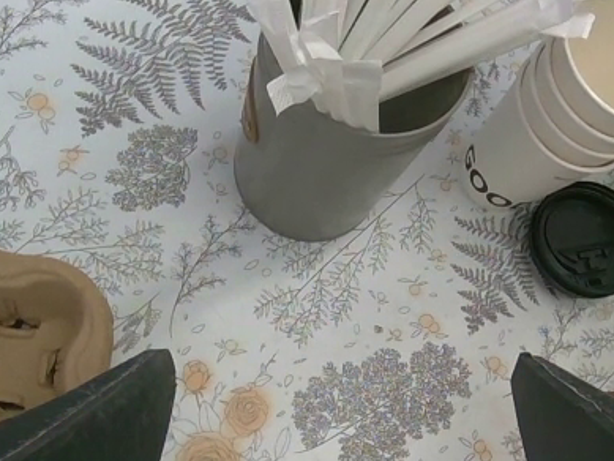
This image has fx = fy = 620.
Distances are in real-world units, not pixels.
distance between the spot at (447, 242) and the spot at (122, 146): 240 millimeters
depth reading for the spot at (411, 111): 375 millimeters
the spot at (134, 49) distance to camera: 458 millimeters
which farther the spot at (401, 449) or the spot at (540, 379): the spot at (401, 449)
